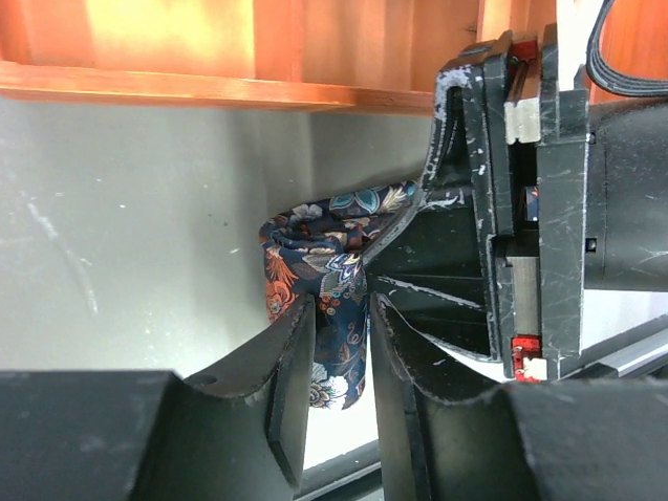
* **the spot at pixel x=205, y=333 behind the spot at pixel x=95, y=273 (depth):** 2.7 centimetres
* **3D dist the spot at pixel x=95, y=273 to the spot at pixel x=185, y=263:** 3.6 centimetres
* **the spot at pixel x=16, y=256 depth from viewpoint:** 15.7 centimetres
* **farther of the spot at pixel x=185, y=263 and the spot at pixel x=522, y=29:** the spot at pixel x=522, y=29
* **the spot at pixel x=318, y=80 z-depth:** 19.1 centimetres
